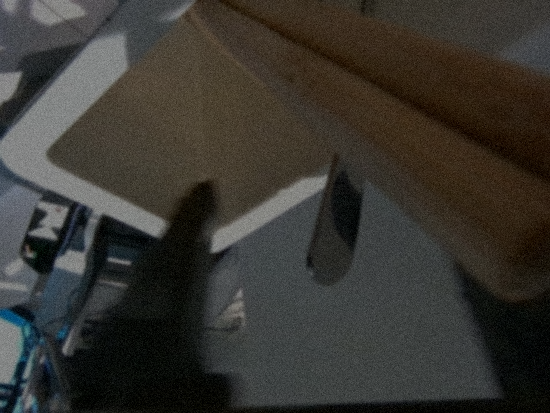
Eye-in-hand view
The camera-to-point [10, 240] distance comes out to 62.5 cm.
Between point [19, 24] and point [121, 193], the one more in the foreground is point [121, 193].
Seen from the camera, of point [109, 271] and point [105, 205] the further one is point [109, 271].
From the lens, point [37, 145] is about 10.3 cm away.
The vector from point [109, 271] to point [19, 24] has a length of 43.1 cm.
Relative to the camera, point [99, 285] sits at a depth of 69.8 cm.
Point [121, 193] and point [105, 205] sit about 0.7 cm from each other.
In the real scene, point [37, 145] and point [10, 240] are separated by 64.2 cm, point to point.
